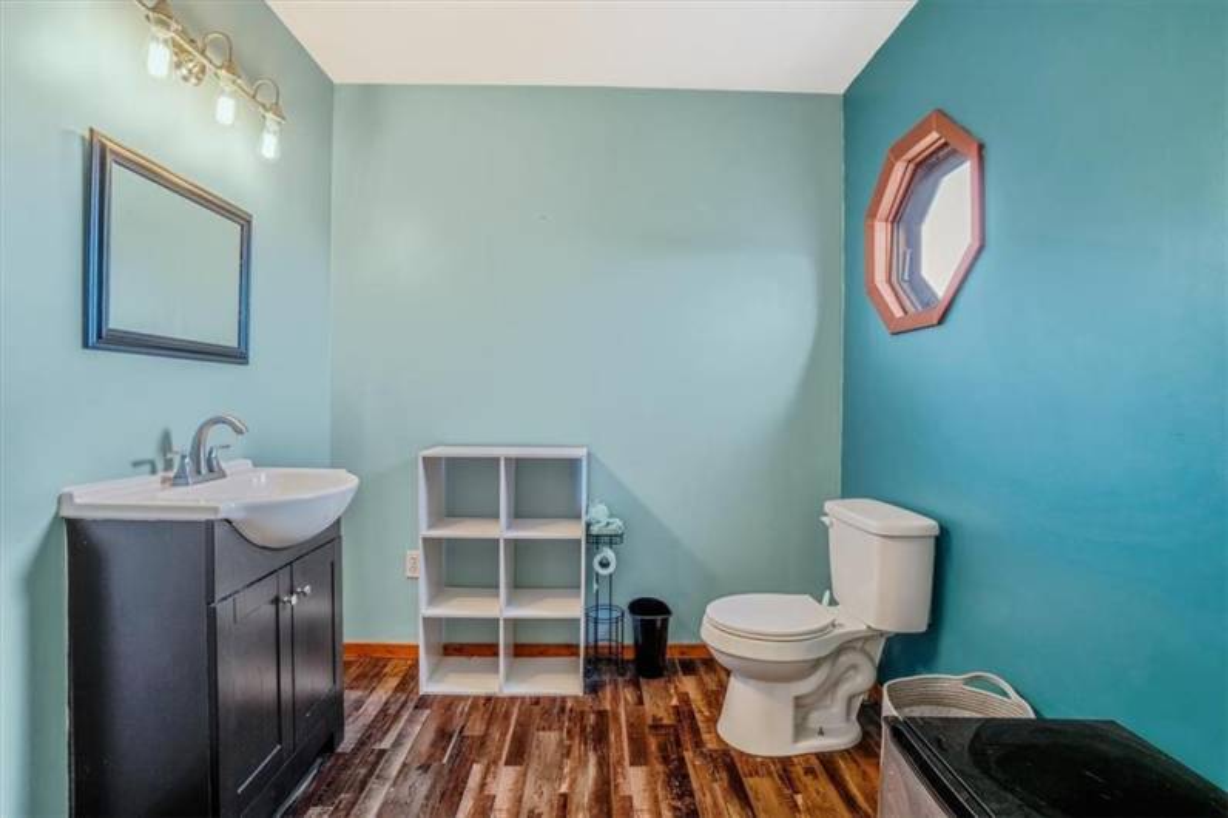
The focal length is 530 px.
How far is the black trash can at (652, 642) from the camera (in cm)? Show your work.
Edge pixels: (648, 596), (656, 678)
Actual size ≈ 34.3 cm
Apparent size = √((656 − 648)² + (678 − 596)²) = 82 px
Depth = focal length × actual size / apparent size = 530 × 34.3 / 82 = 221.7 cm
